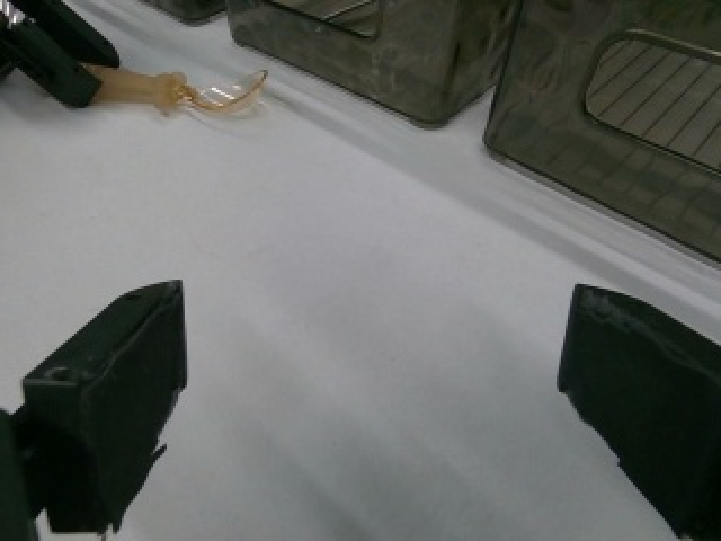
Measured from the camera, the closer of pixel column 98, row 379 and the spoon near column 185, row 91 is pixel column 98, row 379.
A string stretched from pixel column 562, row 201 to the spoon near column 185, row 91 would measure 0.179 m.
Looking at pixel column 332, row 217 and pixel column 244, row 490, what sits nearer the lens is pixel column 244, row 490.
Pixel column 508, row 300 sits 0.165 m from the camera.
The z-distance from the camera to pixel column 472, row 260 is 0.176 m.
